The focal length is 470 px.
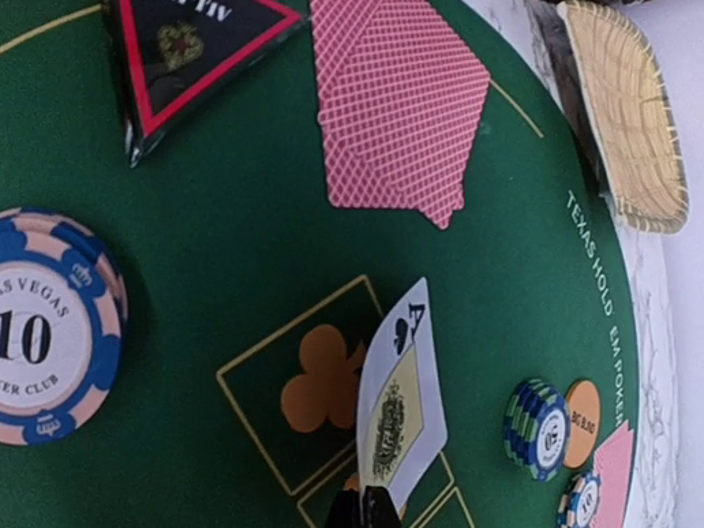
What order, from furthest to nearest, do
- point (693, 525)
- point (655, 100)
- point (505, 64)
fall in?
point (693, 525) > point (655, 100) > point (505, 64)

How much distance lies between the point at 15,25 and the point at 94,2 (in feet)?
0.072

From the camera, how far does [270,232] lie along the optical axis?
12.4cm

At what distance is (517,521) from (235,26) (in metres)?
0.226

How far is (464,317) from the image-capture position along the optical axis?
0.171m

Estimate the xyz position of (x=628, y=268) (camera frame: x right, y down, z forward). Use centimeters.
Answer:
(20.1, 0.2, 30.2)

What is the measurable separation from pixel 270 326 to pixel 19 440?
0.227 feet

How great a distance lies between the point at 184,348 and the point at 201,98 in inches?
2.36

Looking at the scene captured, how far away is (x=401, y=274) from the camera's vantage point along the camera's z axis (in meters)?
0.153

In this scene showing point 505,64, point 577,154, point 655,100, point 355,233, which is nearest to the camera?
point 355,233

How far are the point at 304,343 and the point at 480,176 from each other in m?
0.105

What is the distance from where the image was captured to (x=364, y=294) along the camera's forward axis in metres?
0.143

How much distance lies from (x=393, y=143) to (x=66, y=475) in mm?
137

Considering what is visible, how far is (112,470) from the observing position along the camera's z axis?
9.1 centimetres

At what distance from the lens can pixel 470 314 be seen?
0.569 ft

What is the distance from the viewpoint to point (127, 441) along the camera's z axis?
9.5 cm

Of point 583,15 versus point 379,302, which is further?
point 583,15

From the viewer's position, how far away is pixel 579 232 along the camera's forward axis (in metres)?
0.243

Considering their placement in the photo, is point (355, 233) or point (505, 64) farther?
point (505, 64)

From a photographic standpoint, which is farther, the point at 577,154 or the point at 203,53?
the point at 577,154

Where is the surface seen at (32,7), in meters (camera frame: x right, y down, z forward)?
(-0.079, -0.064, 0.086)

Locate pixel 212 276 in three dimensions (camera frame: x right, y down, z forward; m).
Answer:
(-0.035, 0.003, 0.113)

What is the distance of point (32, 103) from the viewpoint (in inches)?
3.41
